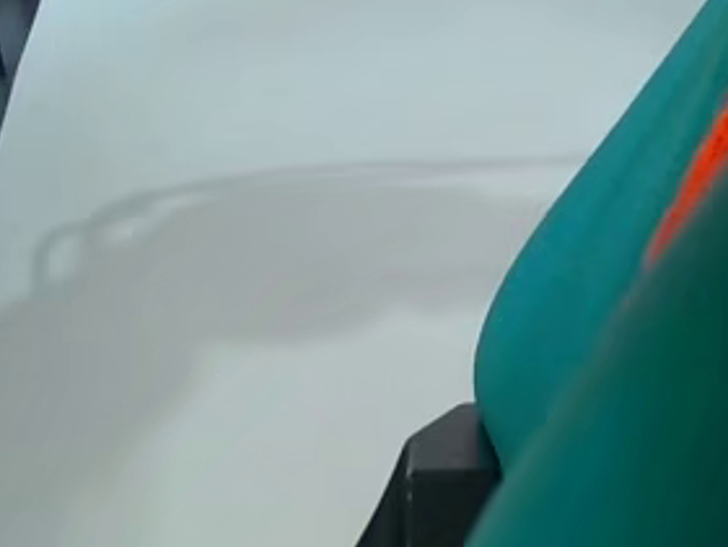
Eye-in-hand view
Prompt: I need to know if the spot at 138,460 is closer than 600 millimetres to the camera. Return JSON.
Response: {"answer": true}

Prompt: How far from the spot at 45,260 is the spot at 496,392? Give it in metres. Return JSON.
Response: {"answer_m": 0.31}

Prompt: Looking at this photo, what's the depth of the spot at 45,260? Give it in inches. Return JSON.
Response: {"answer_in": 15}

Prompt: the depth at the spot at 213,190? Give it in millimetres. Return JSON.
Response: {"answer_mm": 407}

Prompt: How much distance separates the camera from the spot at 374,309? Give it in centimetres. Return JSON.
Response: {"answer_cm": 34}

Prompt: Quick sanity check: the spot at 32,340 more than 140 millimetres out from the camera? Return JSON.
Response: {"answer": true}

